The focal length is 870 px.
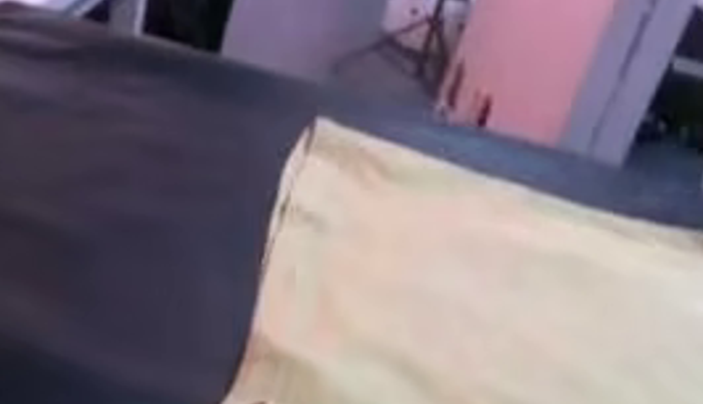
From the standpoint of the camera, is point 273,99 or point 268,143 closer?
point 268,143

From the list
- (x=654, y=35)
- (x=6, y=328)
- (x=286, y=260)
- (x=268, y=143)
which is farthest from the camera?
(x=654, y=35)

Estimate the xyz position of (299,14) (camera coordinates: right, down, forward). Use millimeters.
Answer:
(-250, -850, 4103)

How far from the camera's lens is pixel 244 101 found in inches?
25.21

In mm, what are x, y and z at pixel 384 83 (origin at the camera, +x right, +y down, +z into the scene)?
(117, -457, 3530)

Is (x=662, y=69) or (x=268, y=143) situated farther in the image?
(x=662, y=69)

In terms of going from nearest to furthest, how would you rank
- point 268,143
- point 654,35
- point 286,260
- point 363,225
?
1. point 286,260
2. point 363,225
3. point 268,143
4. point 654,35

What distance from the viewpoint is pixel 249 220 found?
1.597ft

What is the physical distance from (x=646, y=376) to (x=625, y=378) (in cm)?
1.5

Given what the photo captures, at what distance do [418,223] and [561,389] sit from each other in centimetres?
15.2

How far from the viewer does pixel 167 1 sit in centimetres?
189.6

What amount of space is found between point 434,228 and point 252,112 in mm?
168

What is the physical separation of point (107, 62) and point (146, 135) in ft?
0.39

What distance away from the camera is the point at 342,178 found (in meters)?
0.57

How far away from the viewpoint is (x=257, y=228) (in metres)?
0.48

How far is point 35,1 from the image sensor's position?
735mm

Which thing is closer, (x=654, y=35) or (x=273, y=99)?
(x=273, y=99)

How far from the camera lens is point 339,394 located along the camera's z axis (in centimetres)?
36.5

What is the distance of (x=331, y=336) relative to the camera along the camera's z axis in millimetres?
405

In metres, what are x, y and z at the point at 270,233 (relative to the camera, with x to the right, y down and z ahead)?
(-0.045, 0.018, 0.480)

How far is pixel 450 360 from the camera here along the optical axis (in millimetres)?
422

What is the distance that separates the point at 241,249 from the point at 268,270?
0.078ft

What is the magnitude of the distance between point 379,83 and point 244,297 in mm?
3137
